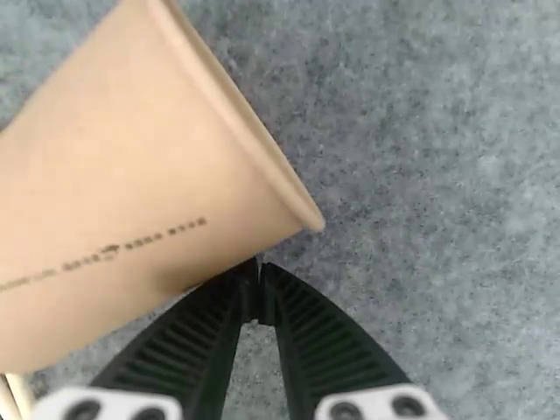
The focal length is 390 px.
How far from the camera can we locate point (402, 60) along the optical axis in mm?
145

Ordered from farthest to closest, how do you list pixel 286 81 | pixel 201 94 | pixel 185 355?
pixel 286 81
pixel 185 355
pixel 201 94

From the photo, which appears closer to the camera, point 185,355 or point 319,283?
point 185,355

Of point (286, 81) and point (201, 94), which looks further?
point (286, 81)

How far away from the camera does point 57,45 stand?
138 mm

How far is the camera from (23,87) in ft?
0.454

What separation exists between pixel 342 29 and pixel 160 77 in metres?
0.097

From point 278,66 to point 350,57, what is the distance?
0.026m

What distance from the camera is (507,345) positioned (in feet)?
0.501

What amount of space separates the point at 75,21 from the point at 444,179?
144 mm

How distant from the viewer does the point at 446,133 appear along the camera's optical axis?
0.484ft

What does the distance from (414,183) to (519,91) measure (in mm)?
52

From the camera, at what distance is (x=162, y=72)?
66 mm

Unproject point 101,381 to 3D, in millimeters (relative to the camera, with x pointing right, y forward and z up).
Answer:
(-38, 80, -35)

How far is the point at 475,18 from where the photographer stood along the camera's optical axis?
14.6 cm

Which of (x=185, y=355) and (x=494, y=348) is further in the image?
(x=494, y=348)

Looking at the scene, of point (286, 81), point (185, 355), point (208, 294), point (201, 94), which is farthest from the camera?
point (286, 81)

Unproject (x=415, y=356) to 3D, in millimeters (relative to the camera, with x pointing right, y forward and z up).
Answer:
(48, 151, -56)

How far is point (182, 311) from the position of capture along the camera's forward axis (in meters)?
0.103

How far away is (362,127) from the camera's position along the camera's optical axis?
146mm

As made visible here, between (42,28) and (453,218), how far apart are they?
0.535 feet

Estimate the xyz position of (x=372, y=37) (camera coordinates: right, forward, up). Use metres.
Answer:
(0.030, 0.144, 0.063)

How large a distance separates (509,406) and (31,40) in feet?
0.733
